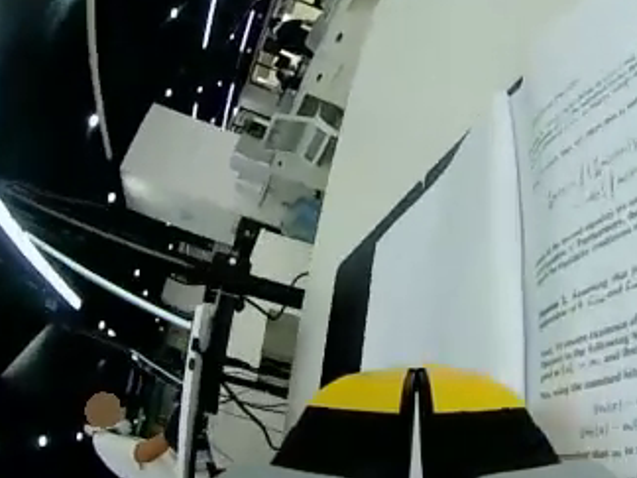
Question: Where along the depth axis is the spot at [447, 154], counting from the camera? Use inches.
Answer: approximately 10.0in

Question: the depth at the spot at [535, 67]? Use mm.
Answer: approximately 157mm

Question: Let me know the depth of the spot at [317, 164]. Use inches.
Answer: approximately 133.9in

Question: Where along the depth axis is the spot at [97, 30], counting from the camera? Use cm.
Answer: approximately 294.5cm

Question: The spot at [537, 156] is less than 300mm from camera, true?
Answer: yep

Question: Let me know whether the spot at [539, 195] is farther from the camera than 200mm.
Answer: nope

